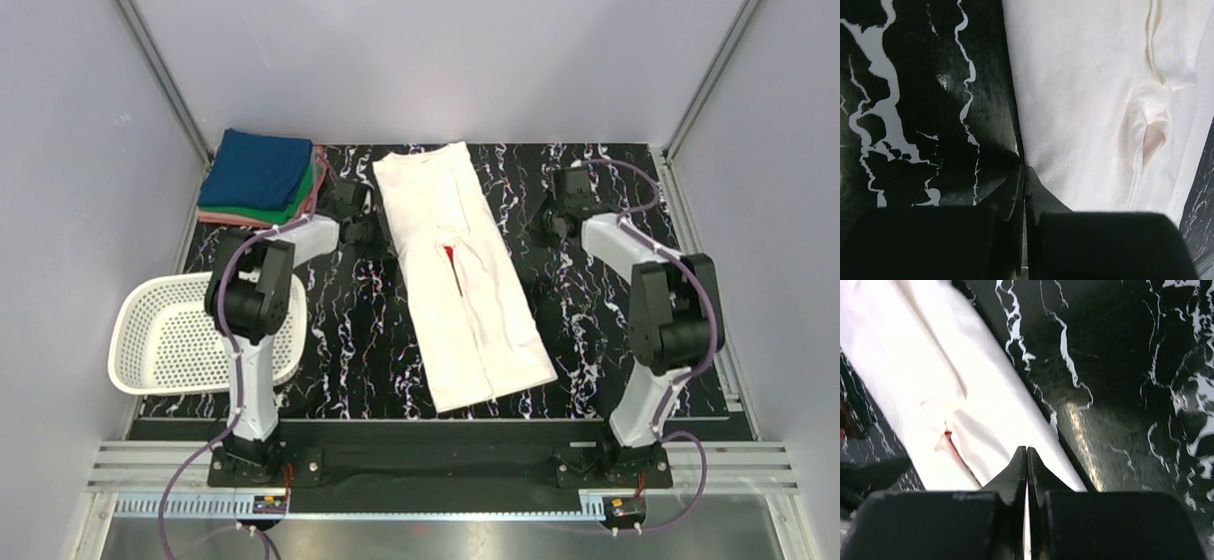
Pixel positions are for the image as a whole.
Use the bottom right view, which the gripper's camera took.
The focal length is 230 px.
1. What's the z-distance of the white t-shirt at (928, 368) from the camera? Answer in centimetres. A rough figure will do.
about 26 centimetres
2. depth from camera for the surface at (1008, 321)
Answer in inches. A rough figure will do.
about 8 inches
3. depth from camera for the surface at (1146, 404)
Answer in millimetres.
about 172 millimetres
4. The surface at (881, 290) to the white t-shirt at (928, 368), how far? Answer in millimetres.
about 105 millimetres
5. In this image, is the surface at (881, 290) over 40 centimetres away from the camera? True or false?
false
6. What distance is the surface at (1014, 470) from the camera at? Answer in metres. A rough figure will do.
about 0.10 metres
